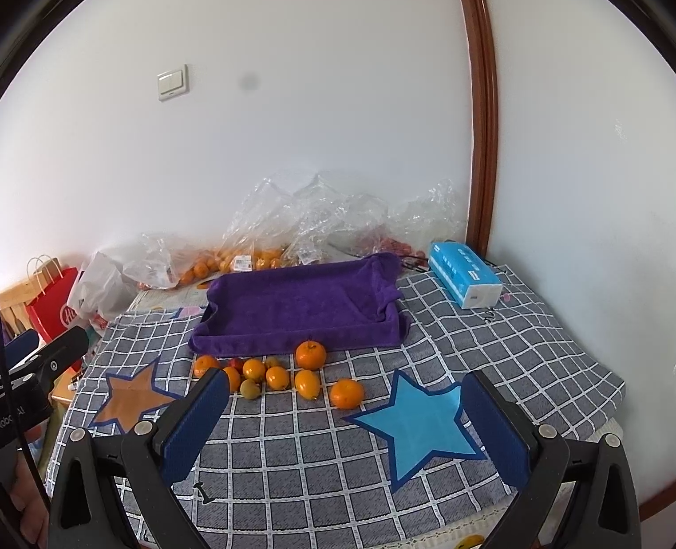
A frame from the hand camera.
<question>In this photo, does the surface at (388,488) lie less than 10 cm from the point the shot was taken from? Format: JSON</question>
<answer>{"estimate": false}</answer>
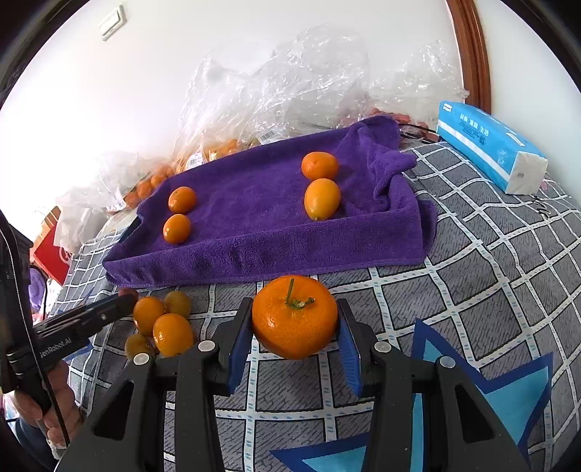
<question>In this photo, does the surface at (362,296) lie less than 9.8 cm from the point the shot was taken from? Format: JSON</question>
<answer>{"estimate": false}</answer>
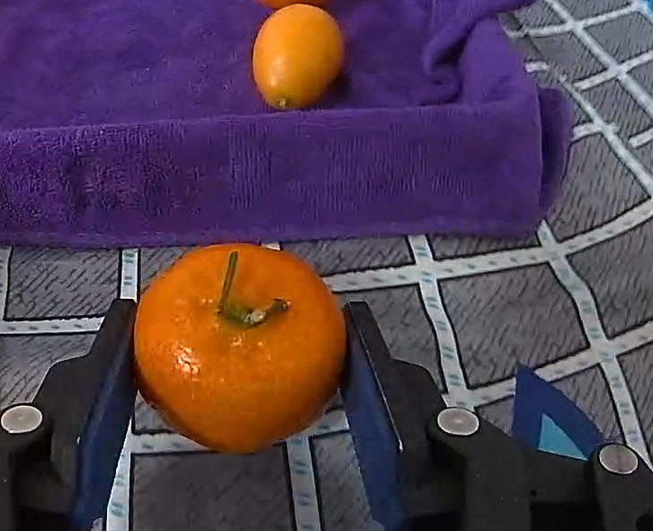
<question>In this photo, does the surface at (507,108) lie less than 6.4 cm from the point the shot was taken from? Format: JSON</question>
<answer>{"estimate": false}</answer>
